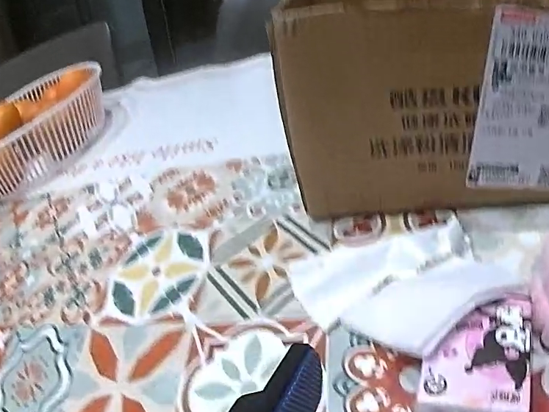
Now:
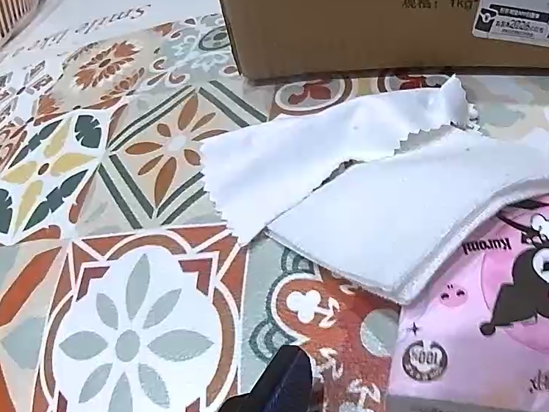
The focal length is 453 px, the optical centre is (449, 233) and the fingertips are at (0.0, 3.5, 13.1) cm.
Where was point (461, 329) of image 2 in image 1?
[454, 369]
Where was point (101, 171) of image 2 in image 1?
[209, 278]
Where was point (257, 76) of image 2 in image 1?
[319, 214]
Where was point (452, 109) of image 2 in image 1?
[453, 242]
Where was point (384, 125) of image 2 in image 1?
[409, 254]
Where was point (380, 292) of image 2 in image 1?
[410, 353]
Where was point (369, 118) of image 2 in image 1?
[400, 250]
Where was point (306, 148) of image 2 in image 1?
[361, 270]
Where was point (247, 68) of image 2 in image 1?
[311, 210]
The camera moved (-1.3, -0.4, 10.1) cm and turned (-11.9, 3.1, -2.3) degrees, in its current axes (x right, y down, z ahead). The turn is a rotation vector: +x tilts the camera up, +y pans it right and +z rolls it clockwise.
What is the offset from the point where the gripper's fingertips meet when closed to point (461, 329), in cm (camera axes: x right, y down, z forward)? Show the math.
In image 1: (454, 369)
Lens distortion: small
Corrected for the turn = (454, 369) rotated by (11.9, -3.1, 2.3) degrees = (426, 271)
Disparity in y = 271 - 329 = -58 px
Pixels from centre = 271 - 233 = 38 px
Depth = (focal length * move down - pixels from centre * move ahead) / disparity = (453 * (-0.4) - 38 * 10.1) / (-58) = (-181.2 - 383.8) / (-58) = -565 / (-58) = 9.7 cm
Right of the camera = (x - centre x) * depth / focal length = (461 - 449) * 9.7 / 453 = 0.3 cm
Down from the camera = (y - centre y) * depth / focal length = (329 - 233) * 9.7 / 453 = 2.1 cm
From the fingertips = (right, down, depth) - fingertips = (0.3, 2.1, 9.7) - (0.0, 3.5, 13.1) = (0.3, -1.4, -3.4) cm
If I closed now, would that point be between the fingertips? no
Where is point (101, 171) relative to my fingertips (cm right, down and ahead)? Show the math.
In image 1: (209, 278)
Lens distortion: too large to triangulate
Depth by eye ~ 16.5 cm
Right of the camera ~ -16.4 cm
Down from the camera ~ -2.9 cm
From the fingertips = (right, down, depth) - fingertips = (-16.4, -2.9, 16.5) - (0.0, 3.5, 13.1) = (-16.4, -6.4, 3.4) cm
If I closed now, would that point be between the fingertips? no
